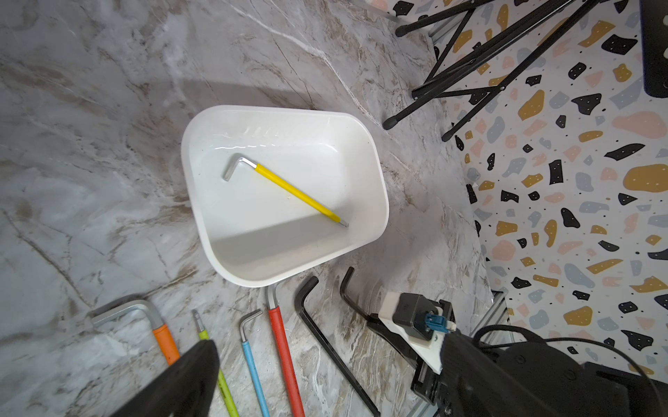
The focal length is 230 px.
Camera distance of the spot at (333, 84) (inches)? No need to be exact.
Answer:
15 in.
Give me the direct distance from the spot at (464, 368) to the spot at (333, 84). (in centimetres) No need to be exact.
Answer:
40 cm.
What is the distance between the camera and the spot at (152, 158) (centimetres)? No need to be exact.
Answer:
23 cm.
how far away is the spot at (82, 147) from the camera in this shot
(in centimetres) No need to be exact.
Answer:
20 cm.
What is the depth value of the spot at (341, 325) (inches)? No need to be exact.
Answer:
13 in.
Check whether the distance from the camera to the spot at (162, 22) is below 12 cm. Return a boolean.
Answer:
False
